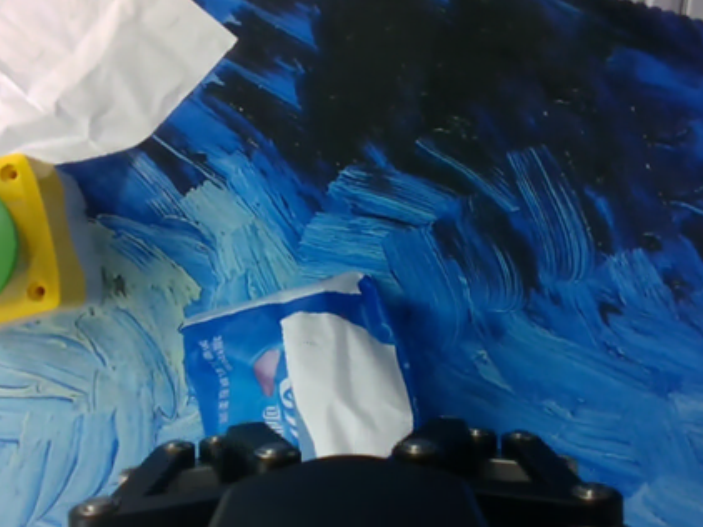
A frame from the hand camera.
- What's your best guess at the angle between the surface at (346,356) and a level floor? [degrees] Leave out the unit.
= 40
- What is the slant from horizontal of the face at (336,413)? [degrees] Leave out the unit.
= 26
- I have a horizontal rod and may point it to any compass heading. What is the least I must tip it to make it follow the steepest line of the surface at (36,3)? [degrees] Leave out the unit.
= 1
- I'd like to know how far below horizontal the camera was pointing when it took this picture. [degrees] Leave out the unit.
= 87
